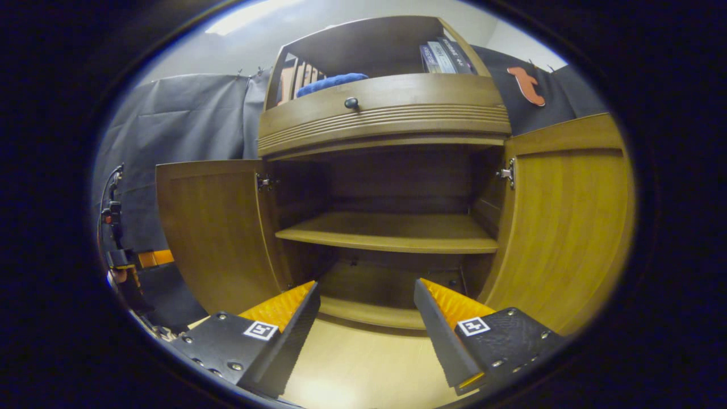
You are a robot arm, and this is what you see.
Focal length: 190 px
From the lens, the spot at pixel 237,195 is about 33 cm away.
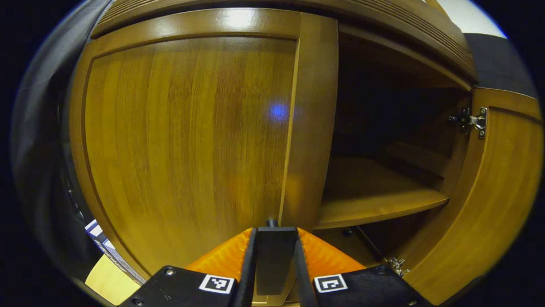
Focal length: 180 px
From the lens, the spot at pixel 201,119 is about 12 cm away.
